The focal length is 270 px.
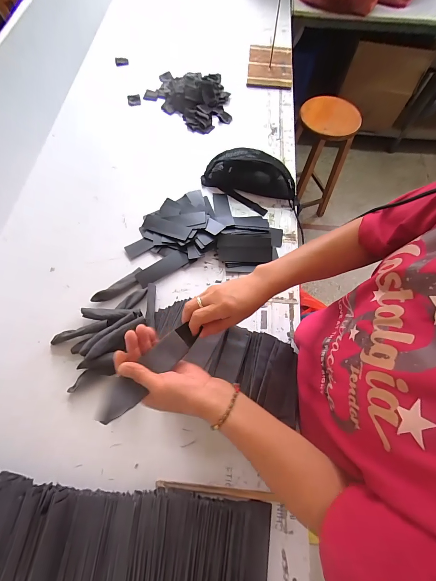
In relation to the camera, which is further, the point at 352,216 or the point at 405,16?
the point at 352,216

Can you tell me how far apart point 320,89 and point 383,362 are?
2.153m

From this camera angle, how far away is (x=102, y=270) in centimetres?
75.6

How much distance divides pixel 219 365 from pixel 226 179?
595 millimetres

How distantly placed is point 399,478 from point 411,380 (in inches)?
3.16

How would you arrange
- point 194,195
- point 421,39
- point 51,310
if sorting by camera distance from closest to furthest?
point 51,310 → point 194,195 → point 421,39

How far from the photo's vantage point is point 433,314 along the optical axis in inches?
9.38

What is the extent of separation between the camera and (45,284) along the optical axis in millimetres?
736

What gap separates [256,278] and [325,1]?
1.715 m

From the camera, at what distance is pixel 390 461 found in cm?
23.2

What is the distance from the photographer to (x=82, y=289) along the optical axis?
72.9 centimetres

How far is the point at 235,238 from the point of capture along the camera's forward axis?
76.4 cm

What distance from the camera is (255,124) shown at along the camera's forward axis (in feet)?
3.324

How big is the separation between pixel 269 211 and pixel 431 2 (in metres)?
1.454

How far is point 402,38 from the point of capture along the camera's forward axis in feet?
4.612

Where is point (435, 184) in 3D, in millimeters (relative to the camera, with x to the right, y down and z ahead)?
(291, -141, 360)

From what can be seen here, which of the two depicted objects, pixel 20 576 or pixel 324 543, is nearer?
pixel 324 543

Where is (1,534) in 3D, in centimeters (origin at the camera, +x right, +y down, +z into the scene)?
(-36.3, 41.0, 45.1)

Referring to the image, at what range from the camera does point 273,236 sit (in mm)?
783

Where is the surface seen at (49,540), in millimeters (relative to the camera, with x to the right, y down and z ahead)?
(-294, 436, 468)

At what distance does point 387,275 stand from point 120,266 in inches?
25.58

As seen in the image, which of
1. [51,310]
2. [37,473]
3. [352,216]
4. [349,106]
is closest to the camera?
[37,473]
